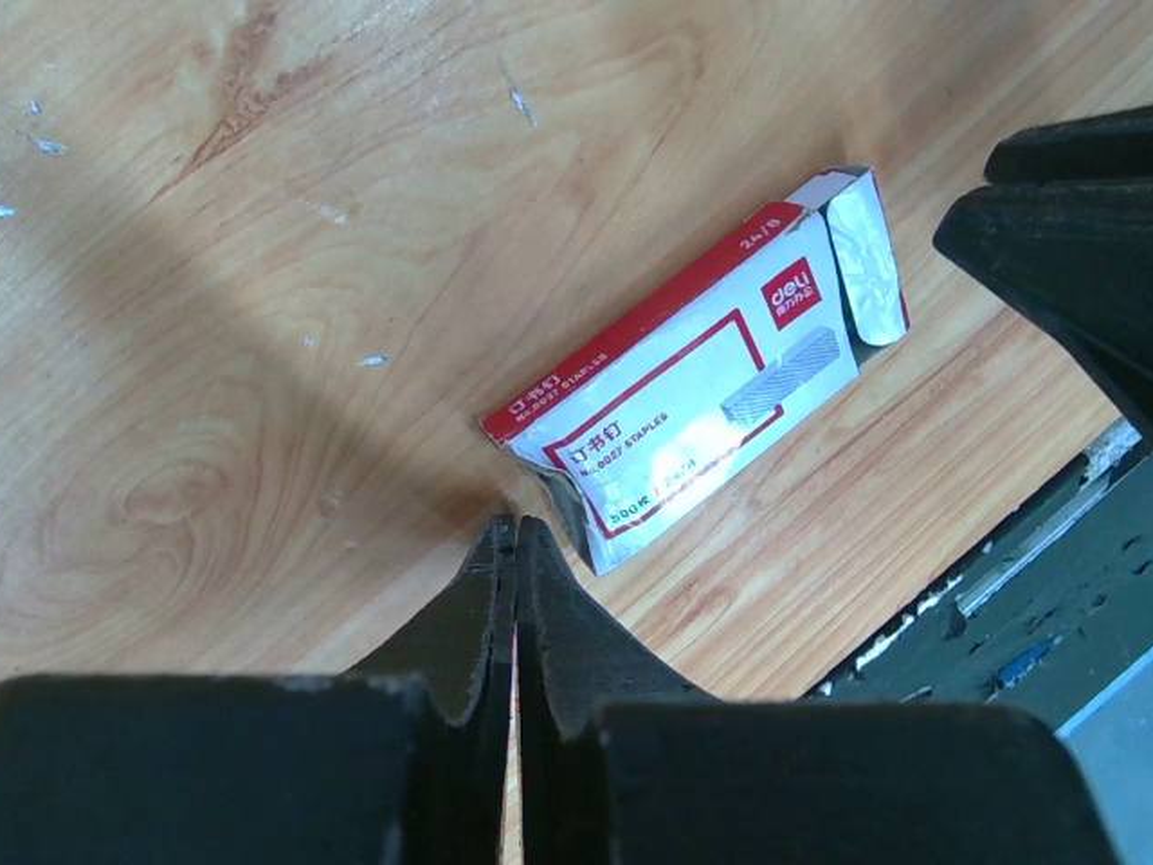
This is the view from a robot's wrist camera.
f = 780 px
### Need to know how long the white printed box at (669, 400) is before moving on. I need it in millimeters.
76 millimeters

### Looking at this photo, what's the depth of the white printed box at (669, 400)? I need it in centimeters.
13.8 centimeters

